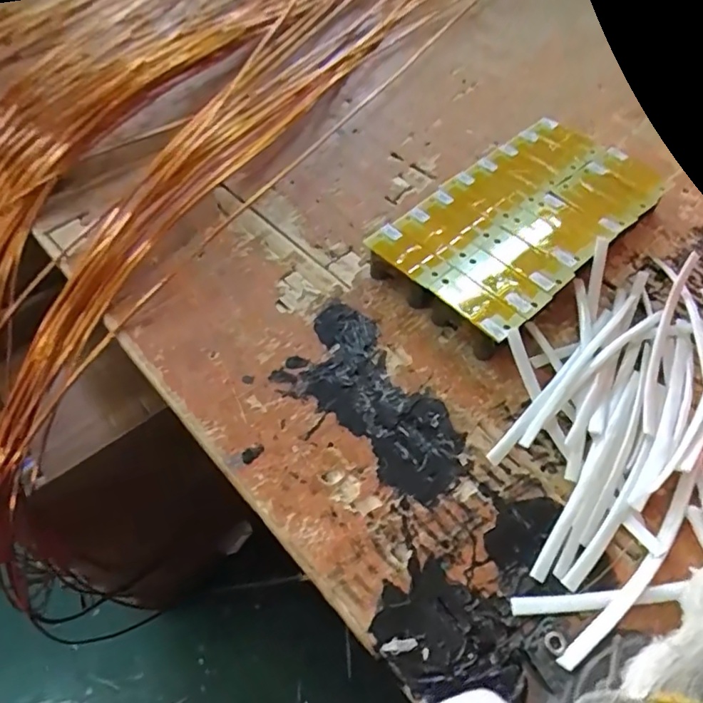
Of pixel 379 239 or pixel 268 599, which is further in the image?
pixel 268 599

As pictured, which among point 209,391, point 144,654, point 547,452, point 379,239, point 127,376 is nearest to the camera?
point 547,452

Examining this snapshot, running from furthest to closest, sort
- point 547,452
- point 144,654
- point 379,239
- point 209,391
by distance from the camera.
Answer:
point 144,654 → point 379,239 → point 209,391 → point 547,452

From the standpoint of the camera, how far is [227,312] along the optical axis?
0.464 metres

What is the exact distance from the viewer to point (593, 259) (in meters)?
0.446

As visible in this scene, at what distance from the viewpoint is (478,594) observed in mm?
328

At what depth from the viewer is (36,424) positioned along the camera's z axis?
483 millimetres

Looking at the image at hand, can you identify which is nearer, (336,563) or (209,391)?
(336,563)

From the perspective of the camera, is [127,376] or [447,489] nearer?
[447,489]

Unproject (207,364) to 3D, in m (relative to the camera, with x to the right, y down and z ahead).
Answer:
(-0.113, 0.010, 0.431)

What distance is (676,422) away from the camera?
1.259 ft

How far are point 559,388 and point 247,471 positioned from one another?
0.227 meters

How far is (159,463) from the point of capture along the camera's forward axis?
724 millimetres

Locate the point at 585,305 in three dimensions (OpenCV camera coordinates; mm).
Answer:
(188, -37, 440)

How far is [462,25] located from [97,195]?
0.536m

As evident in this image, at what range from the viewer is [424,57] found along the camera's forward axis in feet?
2.319

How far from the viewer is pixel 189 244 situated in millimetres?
507

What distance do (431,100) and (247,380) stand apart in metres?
0.420

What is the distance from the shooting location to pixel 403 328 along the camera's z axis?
446 millimetres

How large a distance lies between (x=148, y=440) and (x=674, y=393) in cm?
56.3

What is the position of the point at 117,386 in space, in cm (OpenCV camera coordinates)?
(-35.2, 5.2, 82.6)

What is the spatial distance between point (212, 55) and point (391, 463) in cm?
57.6

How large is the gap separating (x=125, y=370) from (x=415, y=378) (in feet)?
1.789
